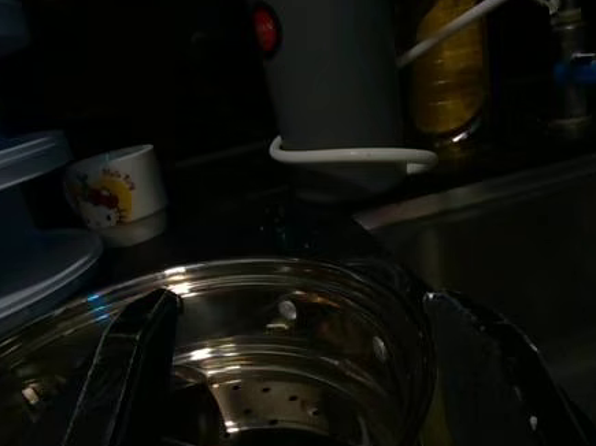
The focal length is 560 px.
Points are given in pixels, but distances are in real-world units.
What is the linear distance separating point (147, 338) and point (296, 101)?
0.425 m

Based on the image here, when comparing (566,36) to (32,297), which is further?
(566,36)

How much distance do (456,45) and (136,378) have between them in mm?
544

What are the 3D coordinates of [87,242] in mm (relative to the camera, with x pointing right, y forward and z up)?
(-186, 482, -17)

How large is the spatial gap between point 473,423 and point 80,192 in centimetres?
47.4

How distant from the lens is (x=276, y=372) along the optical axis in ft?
0.760

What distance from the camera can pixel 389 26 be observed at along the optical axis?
49.3 cm

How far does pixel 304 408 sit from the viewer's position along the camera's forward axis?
219 millimetres

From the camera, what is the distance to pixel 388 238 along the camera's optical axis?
1.604ft

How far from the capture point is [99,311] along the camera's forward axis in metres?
0.241

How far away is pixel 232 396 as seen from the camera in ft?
0.758

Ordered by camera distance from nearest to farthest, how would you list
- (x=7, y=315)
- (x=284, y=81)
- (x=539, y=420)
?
(x=539, y=420), (x=7, y=315), (x=284, y=81)

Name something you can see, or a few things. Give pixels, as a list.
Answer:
- pot [285, 331]

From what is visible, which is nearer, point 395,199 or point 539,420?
point 539,420

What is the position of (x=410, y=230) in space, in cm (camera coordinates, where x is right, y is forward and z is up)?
(9.9, 49.6, -0.6)

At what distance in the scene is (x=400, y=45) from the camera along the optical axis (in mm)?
557

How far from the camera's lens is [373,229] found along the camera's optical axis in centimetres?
50.2

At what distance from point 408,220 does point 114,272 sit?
0.262 meters
